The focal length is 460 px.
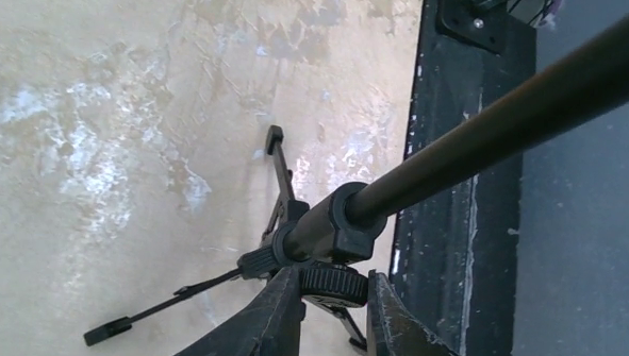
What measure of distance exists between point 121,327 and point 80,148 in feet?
0.34

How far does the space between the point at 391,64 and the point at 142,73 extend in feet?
0.61

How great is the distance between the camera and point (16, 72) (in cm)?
27.2

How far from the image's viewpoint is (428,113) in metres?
0.37

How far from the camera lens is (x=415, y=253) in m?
0.33

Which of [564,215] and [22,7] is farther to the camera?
[564,215]

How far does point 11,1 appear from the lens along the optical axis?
0.28 metres

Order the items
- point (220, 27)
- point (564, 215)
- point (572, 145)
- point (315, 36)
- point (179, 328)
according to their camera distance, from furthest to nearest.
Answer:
1. point (572, 145)
2. point (564, 215)
3. point (315, 36)
4. point (220, 27)
5. point (179, 328)

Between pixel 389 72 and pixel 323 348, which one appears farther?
pixel 389 72

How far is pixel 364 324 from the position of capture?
3.67 inches

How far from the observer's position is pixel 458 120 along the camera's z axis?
0.37 meters

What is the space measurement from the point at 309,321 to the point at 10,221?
22.1 centimetres

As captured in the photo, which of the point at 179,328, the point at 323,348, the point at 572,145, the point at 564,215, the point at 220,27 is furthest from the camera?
the point at 572,145

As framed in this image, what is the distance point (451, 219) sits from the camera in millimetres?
347

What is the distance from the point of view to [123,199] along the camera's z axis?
27.4 cm

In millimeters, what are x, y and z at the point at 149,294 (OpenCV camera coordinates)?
(-93, 67, 265)

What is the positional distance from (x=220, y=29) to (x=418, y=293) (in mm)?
231

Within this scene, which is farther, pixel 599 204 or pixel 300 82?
pixel 599 204

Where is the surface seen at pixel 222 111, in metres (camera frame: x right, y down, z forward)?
(-0.059, -0.043, 0.309)

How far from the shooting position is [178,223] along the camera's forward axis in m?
0.28

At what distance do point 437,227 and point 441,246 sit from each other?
0.046ft

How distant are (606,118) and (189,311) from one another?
1.416 ft

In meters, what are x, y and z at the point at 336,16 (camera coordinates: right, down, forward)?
(0.018, -0.125, 0.362)
